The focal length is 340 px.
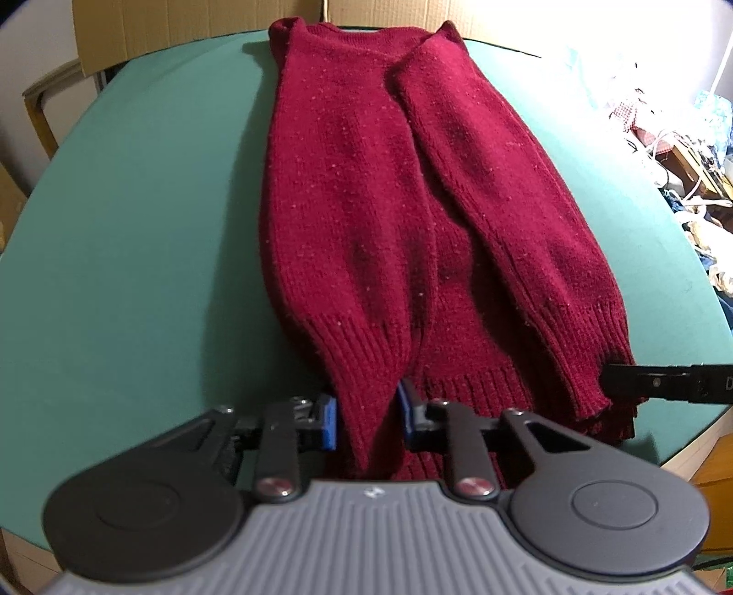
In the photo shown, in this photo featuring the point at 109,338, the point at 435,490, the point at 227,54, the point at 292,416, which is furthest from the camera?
the point at 227,54

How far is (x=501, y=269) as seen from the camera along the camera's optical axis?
18.8 cm

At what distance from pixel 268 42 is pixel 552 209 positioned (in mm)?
443

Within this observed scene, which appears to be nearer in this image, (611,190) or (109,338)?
(109,338)

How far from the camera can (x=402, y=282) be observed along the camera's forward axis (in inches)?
6.99

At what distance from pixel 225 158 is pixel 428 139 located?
16.3 cm

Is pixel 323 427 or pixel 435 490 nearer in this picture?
pixel 435 490

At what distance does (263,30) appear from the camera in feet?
1.320

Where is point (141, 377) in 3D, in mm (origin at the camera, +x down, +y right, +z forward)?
(42, -130, 157)

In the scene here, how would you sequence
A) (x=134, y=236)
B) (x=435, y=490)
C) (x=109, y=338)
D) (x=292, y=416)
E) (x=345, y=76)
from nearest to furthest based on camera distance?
(x=435, y=490) → (x=292, y=416) → (x=109, y=338) → (x=134, y=236) → (x=345, y=76)

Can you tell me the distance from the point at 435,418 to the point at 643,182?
0.438m

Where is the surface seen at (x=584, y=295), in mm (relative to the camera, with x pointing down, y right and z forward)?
(-4, 134, 189)

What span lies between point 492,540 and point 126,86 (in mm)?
571

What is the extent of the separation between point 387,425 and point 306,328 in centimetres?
5.7

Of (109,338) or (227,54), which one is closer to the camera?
(109,338)

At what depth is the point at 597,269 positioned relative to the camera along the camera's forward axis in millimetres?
196

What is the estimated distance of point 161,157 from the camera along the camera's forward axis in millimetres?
240

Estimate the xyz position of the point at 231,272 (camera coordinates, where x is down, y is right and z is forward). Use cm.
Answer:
(-1.8, -8.6, 19.4)

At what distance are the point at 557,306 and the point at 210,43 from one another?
58.2 centimetres

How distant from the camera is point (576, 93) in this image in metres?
0.421

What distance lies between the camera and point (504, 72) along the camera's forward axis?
39.6 cm

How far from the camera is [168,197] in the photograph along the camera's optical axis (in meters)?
0.218

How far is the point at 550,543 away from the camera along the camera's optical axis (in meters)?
0.041
